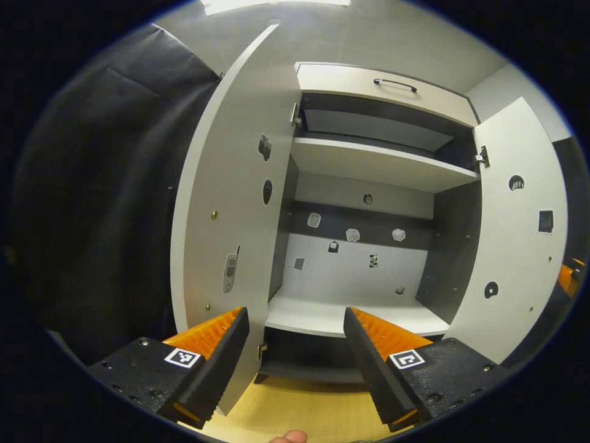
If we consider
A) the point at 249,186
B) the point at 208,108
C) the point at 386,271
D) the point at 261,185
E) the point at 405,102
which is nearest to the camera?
the point at 208,108

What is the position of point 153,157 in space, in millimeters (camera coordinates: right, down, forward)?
(-446, -231, 470)

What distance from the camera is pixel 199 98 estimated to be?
0.589m

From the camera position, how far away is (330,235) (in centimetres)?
61.7

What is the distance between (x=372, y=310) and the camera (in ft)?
1.536

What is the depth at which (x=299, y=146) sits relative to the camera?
0.411m

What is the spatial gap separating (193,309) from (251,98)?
0.799 feet

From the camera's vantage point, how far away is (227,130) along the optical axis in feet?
0.492

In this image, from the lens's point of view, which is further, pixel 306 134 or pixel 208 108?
pixel 306 134

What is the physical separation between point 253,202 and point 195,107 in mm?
695

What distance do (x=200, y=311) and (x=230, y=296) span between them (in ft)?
0.203

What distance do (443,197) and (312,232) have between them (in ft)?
1.487

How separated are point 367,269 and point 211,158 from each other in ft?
1.925

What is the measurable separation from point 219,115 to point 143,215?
537 millimetres

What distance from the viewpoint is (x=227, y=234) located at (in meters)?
0.187

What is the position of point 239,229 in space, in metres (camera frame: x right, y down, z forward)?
(-0.062, 0.010, 0.214)

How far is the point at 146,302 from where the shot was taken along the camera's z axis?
0.493 metres

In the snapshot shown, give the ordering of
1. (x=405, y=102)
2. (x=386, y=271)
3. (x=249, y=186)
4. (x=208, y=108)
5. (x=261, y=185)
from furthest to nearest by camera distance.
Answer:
1. (x=386, y=271)
2. (x=405, y=102)
3. (x=261, y=185)
4. (x=249, y=186)
5. (x=208, y=108)

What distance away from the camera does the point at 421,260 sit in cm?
54.8

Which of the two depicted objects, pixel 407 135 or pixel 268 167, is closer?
pixel 268 167

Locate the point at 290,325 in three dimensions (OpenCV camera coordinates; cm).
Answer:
(-1.1, 25.3, 37.1)

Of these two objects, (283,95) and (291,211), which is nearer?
(283,95)

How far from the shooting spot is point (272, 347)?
472 mm
